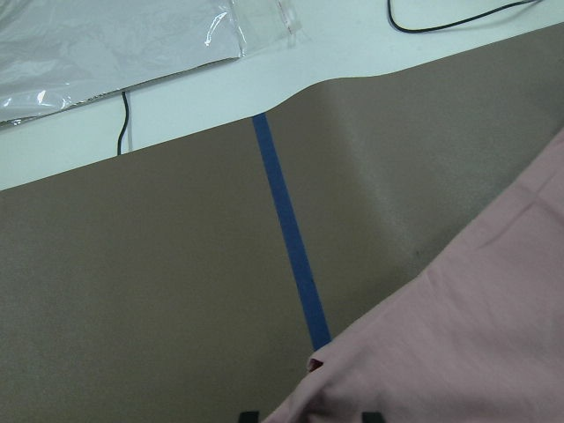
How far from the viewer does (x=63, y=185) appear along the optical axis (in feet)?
0.95

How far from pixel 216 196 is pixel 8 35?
0.54 metres

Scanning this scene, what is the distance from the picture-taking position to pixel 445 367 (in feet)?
0.63

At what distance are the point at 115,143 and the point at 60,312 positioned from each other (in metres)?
0.25

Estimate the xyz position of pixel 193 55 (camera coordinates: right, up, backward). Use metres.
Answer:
(-0.108, 0.192, -0.496)

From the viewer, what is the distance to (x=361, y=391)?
19.4cm

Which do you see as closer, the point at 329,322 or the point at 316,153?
the point at 329,322

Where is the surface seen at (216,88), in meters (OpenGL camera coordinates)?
(-0.075, 0.142, -0.465)

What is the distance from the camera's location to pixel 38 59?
1.782 ft

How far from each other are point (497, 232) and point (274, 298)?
0.13 m

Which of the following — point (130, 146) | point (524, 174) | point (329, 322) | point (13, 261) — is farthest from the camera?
point (130, 146)

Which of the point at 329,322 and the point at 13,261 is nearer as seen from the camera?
the point at 329,322

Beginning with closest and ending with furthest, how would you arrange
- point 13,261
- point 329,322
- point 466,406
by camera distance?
point 466,406, point 329,322, point 13,261

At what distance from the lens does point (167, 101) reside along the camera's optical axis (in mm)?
467

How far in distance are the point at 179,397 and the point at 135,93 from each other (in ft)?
1.25

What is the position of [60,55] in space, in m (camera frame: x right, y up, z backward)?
(-0.293, 0.209, -0.538)

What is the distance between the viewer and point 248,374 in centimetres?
20.7

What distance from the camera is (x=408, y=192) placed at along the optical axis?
0.24 meters

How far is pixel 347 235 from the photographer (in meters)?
0.23

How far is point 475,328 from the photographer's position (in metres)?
0.20

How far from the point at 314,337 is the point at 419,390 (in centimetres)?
5.5

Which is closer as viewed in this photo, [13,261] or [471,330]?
[471,330]

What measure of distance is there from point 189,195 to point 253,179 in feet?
0.14
